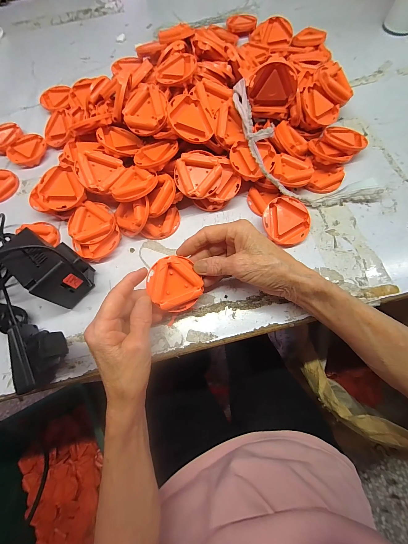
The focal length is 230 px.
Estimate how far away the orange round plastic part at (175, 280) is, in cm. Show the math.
Edge pixels: (146, 284), (203, 284)
Physical size ~ 6.6 cm
Size in the image = 203 - 146 = 57 px
Distance from the camera = focal length * physical size / size in the image = 230 * 6.6 / 57 = 26.6 cm
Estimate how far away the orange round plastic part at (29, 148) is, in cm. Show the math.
Edge pixels: (6, 150), (46, 150)
Physical size ~ 6.9 cm
Size in the image = 46 - 6 = 40 px
Distance from the camera = focal length * physical size / size in the image = 230 * 6.9 / 40 = 39.7 cm
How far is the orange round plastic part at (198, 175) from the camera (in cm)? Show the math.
Edge pixels: (174, 173), (221, 173)
Physical size ~ 6.4 cm
Size in the image = 221 - 174 = 47 px
Distance from the camera = focal length * physical size / size in the image = 230 * 6.4 / 47 = 31.3 cm
